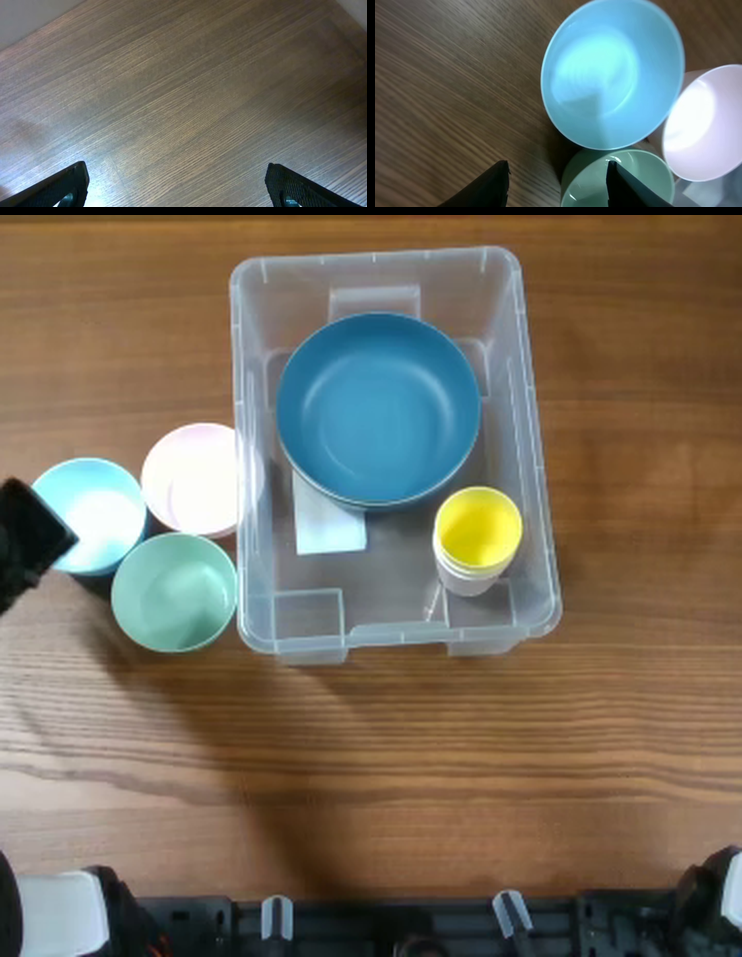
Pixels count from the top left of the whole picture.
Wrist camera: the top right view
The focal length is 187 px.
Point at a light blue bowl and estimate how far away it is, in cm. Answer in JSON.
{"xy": [613, 72], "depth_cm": 19.1}
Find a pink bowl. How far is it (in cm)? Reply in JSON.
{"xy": [704, 129], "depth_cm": 22.5}
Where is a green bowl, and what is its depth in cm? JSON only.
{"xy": [646, 168], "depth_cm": 20.5}
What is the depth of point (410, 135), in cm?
17.1
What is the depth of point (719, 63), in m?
0.215
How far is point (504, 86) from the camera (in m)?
0.176
